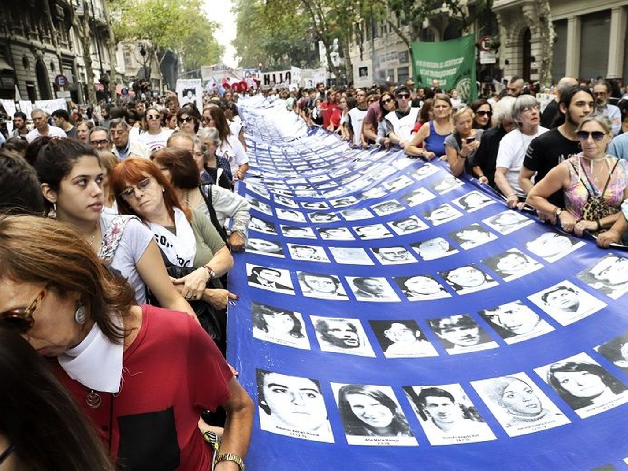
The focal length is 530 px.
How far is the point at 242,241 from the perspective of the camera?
12.3ft

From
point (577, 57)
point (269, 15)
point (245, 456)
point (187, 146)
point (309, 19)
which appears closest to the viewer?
point (245, 456)

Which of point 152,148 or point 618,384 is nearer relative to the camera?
point 618,384

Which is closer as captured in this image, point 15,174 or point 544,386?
point 15,174

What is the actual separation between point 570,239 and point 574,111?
106 cm

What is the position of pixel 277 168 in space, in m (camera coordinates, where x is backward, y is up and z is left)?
(-11.08, 1.41, 0.77)

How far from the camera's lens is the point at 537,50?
22.9m

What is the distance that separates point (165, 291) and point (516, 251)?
8.65 feet

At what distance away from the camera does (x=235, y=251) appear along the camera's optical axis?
3.82 metres

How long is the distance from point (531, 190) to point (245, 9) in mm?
78036

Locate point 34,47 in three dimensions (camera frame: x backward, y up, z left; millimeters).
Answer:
(-31357, 11253, 16775)

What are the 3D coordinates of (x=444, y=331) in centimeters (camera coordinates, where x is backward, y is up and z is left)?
(-328, -60, -81)

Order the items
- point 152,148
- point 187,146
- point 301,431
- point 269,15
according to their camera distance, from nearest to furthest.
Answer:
point 301,431 → point 187,146 → point 152,148 → point 269,15

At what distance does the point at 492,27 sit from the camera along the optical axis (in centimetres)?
2745

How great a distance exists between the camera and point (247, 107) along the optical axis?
34.4m

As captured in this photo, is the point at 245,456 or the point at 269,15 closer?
the point at 245,456

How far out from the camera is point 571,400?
2436mm

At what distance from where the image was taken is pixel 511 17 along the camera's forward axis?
2483 centimetres

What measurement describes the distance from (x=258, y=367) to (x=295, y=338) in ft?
1.45

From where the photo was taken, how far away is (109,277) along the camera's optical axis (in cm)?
142

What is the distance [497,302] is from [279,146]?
42.7 feet

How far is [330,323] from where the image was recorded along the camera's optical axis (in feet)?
10.8

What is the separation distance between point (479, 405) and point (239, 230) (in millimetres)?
1957
